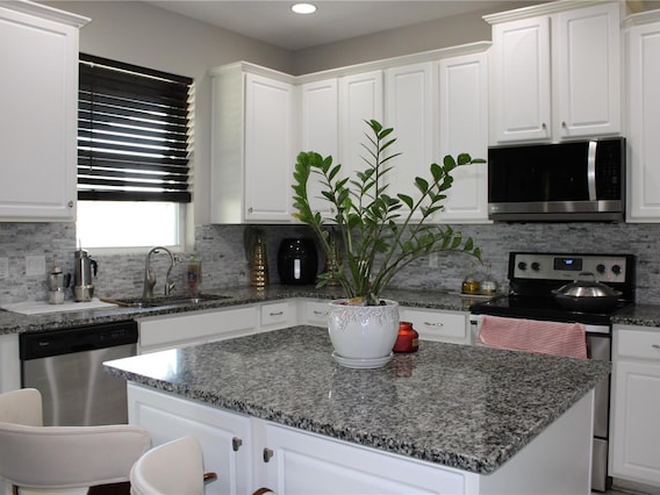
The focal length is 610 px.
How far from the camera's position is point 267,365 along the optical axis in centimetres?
186

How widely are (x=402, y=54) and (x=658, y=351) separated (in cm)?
264

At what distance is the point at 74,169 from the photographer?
10.4 feet

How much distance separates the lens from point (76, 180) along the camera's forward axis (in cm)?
318

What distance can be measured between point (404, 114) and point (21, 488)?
10.4ft

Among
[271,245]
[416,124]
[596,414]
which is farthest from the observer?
[271,245]

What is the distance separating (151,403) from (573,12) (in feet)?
9.67

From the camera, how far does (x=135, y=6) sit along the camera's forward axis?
383cm

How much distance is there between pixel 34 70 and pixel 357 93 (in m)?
2.03

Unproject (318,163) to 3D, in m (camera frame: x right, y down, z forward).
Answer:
(-0.03, -0.23, 1.71)

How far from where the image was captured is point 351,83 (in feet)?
13.9

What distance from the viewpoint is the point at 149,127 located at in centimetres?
397

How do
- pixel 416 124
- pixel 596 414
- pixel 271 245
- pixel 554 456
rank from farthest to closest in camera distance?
pixel 271 245 → pixel 416 124 → pixel 596 414 → pixel 554 456

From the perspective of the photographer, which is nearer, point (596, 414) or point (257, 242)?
point (596, 414)

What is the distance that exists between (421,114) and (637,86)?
127 cm

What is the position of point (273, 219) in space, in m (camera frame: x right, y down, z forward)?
(-0.40, -0.20, 4.32)

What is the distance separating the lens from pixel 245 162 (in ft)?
13.5

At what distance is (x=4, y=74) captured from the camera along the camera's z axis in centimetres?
289

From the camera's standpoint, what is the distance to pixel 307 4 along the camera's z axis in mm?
3895

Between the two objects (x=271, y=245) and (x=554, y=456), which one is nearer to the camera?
(x=554, y=456)

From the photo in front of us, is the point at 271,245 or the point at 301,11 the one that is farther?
the point at 271,245

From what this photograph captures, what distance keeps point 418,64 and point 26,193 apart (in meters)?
2.42

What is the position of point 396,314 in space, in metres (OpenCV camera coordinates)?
(0.20, 0.20, 1.82)
